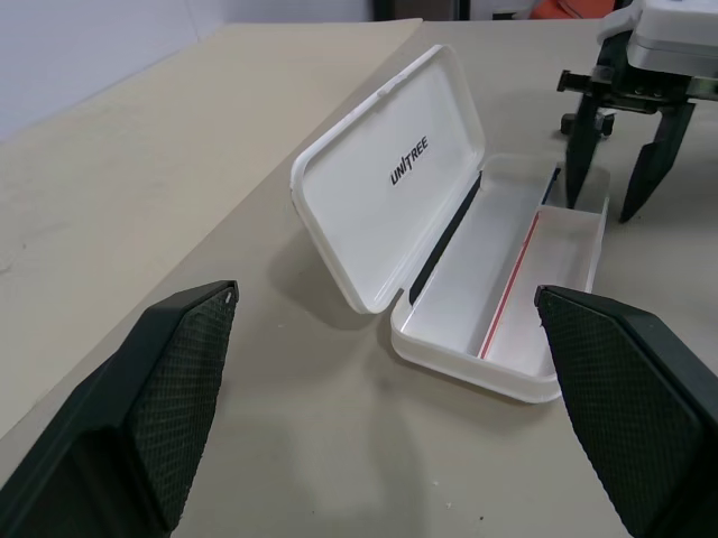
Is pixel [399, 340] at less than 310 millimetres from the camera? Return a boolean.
true
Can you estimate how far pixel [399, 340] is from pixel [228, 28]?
752 millimetres
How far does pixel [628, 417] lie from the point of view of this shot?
69 millimetres
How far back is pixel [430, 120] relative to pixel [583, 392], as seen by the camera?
193 millimetres
